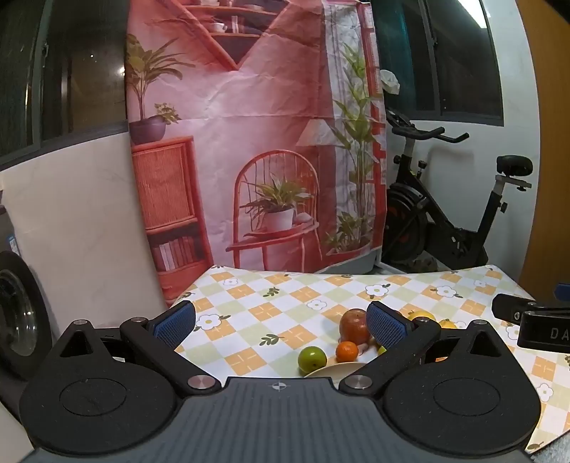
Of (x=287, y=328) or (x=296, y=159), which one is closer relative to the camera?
(x=287, y=328)

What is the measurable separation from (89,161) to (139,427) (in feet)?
3.83

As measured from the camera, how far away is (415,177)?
130.7cm

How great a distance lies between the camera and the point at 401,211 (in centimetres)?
141.8

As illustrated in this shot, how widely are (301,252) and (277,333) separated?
729 mm

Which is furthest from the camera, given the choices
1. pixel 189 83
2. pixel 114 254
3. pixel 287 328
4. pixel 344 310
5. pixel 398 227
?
pixel 398 227

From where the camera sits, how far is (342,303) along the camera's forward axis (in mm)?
560

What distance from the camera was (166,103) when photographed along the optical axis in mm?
724

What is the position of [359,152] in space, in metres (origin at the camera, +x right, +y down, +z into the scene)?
(0.394, -0.434, 1.230)

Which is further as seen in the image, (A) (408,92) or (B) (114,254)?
(A) (408,92)

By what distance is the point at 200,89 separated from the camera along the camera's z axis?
769 millimetres

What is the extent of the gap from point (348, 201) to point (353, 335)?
95.5 centimetres

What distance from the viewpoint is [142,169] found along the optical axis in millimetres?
749

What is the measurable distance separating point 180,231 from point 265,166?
394 millimetres

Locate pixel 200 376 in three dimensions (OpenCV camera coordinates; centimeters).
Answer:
(-2.2, 3.7, 6.4)

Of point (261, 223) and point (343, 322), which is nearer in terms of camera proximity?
point (343, 322)

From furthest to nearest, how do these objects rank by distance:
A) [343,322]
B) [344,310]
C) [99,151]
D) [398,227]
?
[398,227]
[99,151]
[344,310]
[343,322]

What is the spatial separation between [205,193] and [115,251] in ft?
1.70

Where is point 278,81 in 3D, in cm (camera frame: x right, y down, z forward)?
(-0.3, -62.0, 90.6)

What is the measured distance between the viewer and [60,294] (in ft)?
2.92

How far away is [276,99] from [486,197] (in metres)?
1.24

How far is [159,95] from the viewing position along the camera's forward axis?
0.70 meters

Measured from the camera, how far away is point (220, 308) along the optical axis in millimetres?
573
